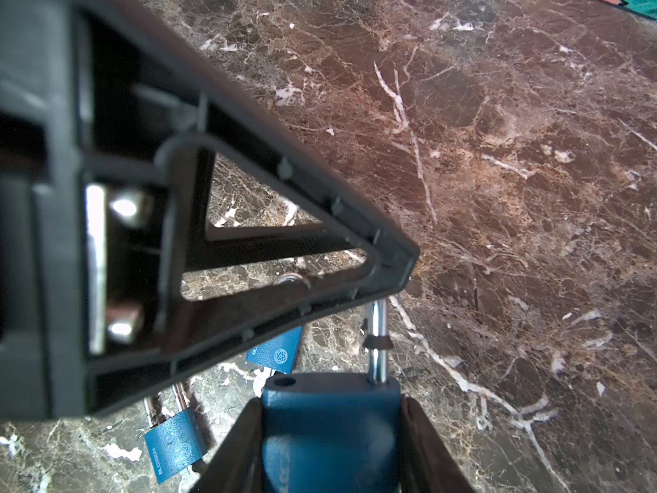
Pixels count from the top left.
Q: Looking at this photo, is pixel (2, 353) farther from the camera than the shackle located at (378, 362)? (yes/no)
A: no
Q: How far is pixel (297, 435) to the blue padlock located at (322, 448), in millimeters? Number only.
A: 8
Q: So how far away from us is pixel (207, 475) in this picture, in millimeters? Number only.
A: 59
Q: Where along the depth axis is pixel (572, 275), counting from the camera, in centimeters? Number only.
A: 21.8
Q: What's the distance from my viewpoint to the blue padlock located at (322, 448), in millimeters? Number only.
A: 79
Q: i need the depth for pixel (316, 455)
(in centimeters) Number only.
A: 7.9
